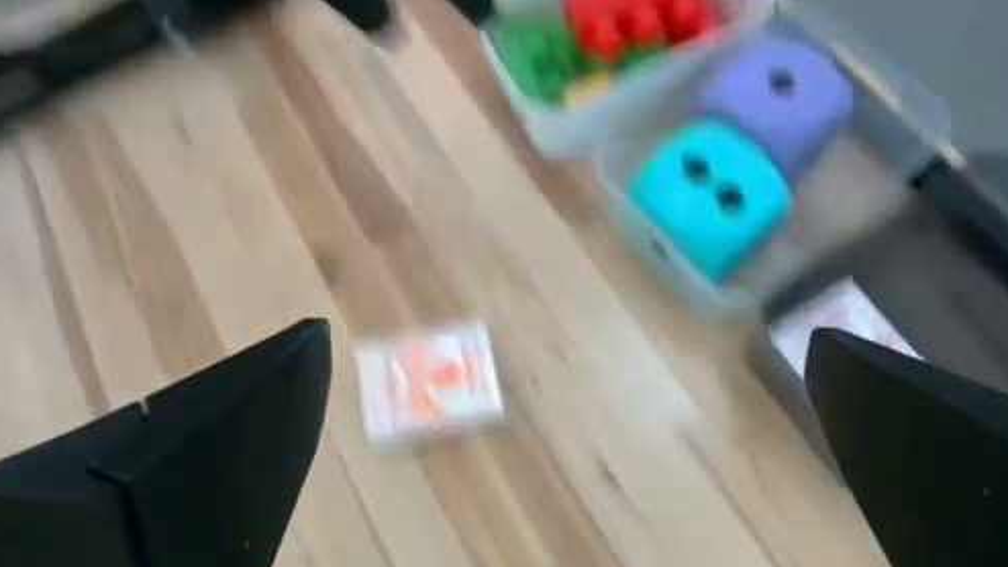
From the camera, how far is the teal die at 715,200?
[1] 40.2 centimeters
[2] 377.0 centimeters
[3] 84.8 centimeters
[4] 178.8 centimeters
[1]
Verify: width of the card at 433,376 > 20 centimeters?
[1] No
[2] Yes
[1]
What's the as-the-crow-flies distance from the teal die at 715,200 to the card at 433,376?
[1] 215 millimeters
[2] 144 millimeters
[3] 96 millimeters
[1]
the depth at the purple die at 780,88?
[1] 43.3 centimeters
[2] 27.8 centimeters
[1]
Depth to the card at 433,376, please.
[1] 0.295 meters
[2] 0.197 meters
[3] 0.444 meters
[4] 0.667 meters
[3]
